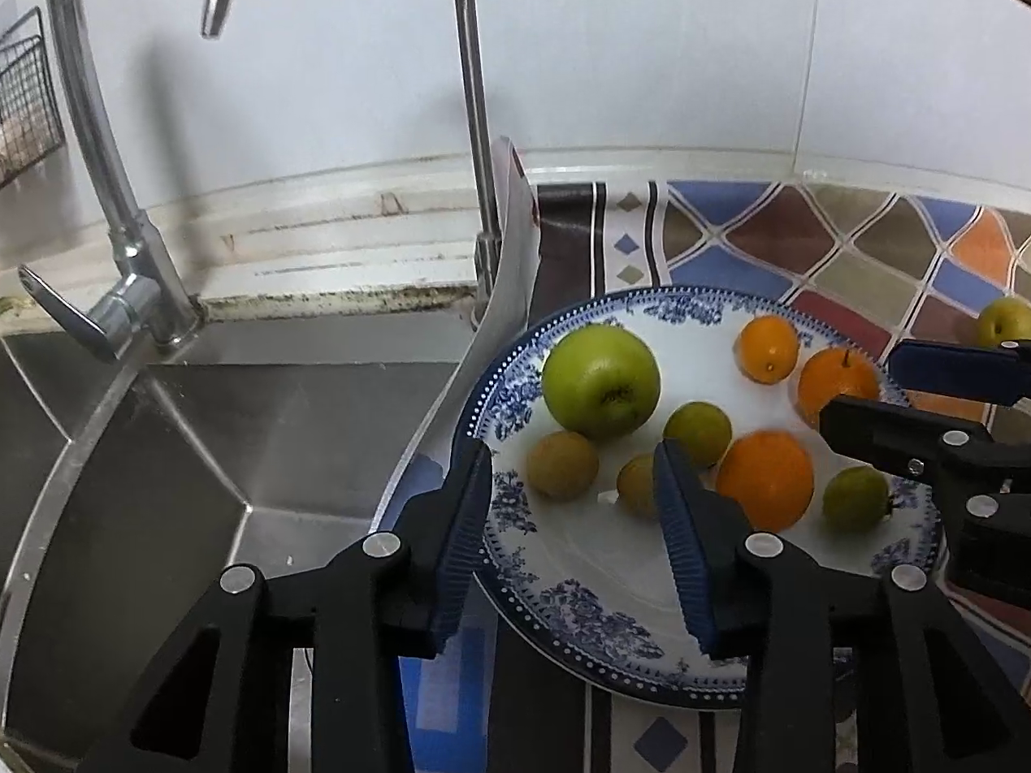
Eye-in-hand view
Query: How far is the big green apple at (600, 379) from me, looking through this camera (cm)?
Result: Close to 19.5 cm.
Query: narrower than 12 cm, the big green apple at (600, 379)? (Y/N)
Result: Y
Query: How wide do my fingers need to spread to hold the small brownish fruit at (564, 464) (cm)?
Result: It's about 2.9 cm across.
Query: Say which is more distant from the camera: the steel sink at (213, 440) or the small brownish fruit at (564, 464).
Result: I'd go with the steel sink.
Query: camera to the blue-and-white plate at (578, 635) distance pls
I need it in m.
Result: It's about 0.142 m away.
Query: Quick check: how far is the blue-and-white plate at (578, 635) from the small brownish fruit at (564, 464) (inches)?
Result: Somewhere around 2.6 in.
